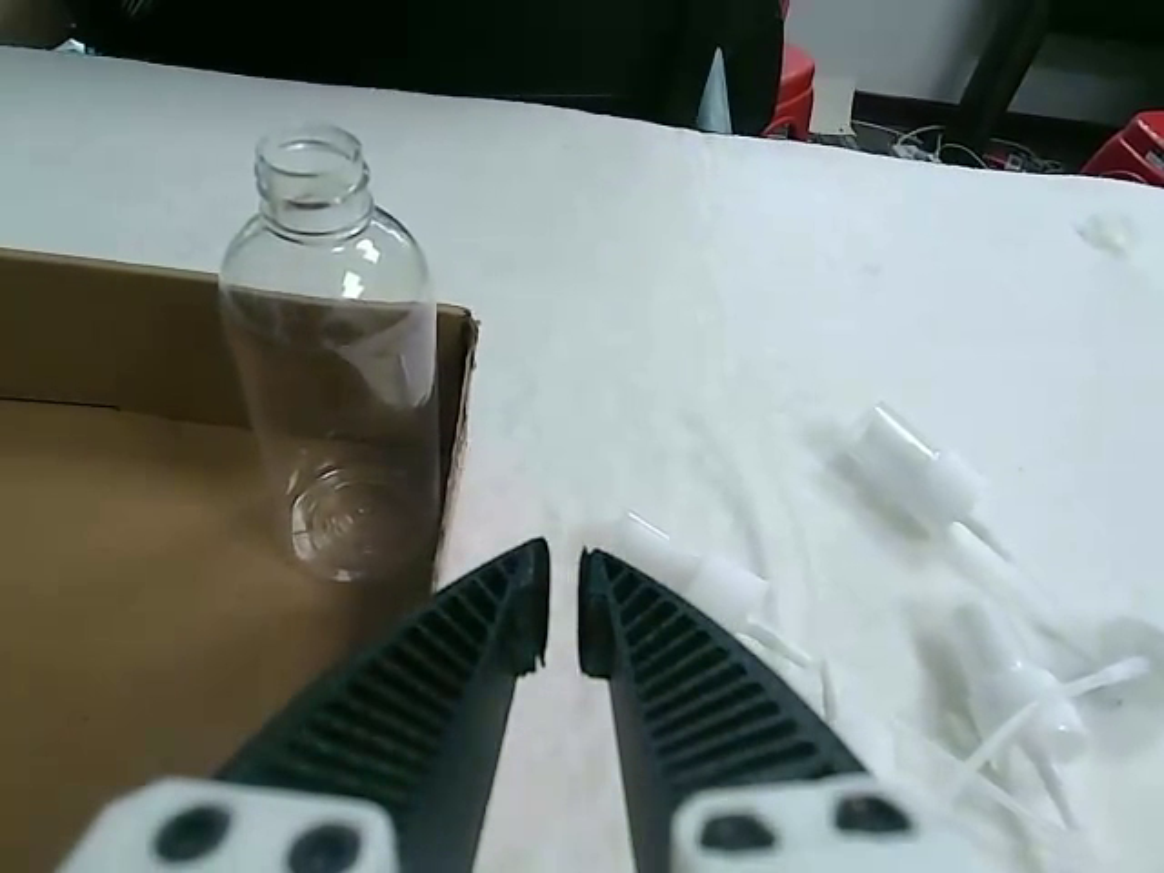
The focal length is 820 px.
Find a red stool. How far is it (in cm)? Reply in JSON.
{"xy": [1130, 155], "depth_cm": 126.0}
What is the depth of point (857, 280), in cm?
33.3
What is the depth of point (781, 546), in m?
0.239
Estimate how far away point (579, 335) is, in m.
0.289
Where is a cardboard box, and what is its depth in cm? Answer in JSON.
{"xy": [159, 626], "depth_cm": 19.5}
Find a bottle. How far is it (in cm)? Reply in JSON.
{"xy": [324, 295], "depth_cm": 14.9}
